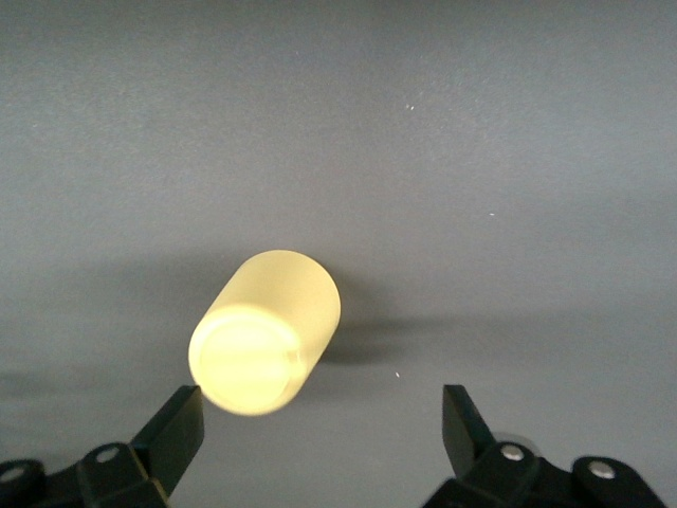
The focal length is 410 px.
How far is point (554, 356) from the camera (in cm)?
27.4
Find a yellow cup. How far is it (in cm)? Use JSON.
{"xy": [259, 341], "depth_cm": 18.5}
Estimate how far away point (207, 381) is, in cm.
19.2
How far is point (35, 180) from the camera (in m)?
0.26
